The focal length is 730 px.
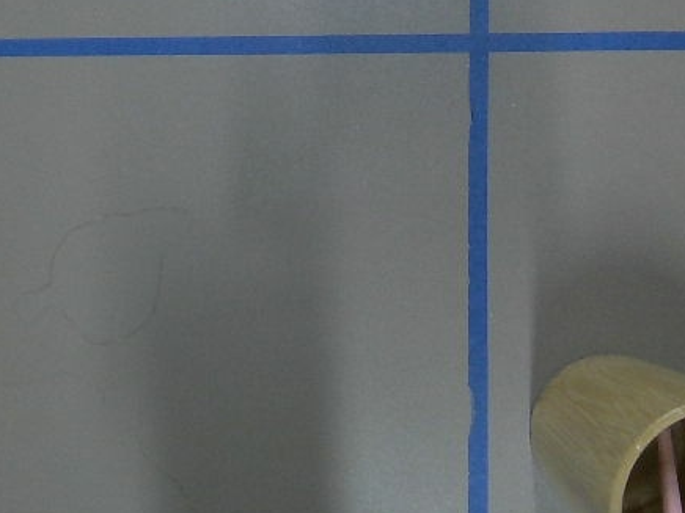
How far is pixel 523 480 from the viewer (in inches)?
14.69

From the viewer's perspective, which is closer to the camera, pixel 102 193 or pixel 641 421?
pixel 641 421

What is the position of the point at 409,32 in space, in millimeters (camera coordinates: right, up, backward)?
(36, 120, -383)

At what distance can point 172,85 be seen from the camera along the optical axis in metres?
0.391

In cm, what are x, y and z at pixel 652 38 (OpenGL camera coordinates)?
(16.2, 11.4, -37.4)

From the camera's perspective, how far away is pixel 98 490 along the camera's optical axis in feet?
1.271

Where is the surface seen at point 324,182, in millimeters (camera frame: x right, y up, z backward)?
(-10, 39, -384)

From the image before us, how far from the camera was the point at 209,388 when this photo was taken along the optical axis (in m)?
0.385

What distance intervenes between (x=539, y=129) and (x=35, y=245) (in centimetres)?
27.6

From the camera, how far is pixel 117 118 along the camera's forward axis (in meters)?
0.392

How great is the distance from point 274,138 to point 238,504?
0.193 meters

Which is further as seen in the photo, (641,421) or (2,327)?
(2,327)

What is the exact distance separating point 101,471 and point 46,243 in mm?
125

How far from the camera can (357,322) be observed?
14.99 inches

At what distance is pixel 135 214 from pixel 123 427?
113 mm

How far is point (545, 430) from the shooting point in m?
0.341

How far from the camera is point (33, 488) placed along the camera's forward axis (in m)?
0.390

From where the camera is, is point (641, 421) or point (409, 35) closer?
point (641, 421)

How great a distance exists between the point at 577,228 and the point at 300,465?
0.619 ft

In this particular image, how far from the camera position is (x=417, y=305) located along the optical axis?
1.243 feet

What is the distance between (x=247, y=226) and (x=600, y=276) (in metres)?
0.186
